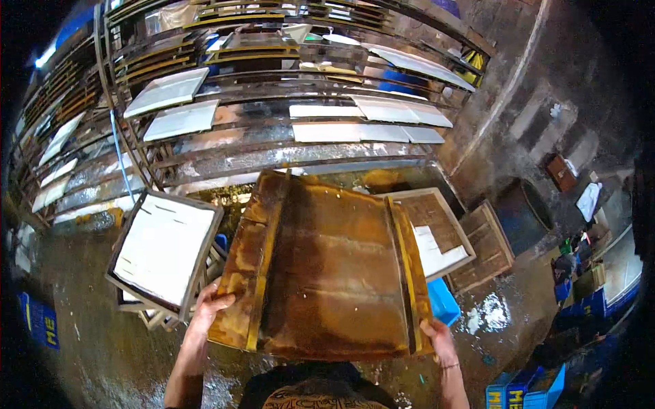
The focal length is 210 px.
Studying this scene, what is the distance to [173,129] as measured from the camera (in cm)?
103.9

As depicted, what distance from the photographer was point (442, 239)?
1.151 meters

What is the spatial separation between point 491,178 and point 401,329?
2.197m

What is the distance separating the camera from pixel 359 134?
1691 mm

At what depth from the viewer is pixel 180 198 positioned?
999mm

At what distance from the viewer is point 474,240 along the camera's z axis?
1.388 meters

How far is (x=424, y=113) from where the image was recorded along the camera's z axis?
5.201 feet

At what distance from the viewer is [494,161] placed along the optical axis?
5.438ft

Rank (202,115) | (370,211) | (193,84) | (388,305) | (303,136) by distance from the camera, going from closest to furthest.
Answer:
1. (388,305)
2. (370,211)
3. (193,84)
4. (202,115)
5. (303,136)

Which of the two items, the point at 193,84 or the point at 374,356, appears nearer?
the point at 374,356

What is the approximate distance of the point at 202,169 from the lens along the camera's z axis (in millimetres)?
1802

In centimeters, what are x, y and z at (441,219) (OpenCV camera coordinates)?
(75.2, 8.5, 124.1)

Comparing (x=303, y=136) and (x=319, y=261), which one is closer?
(x=319, y=261)

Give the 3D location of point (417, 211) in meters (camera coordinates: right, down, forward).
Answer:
(0.576, 0.029, 1.259)

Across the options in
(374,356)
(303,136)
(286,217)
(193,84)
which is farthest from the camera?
(303,136)

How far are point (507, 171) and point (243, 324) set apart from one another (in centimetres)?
238.0

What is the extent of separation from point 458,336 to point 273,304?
1.729 metres

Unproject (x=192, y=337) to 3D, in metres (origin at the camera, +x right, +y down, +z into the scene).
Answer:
(-0.242, 0.236, 0.265)

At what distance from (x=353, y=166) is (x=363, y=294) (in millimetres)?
1902

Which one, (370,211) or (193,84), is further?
(193,84)

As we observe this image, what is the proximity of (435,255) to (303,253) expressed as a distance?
950 mm

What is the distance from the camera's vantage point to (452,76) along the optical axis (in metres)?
1.232

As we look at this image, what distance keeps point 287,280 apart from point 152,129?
141.1 cm
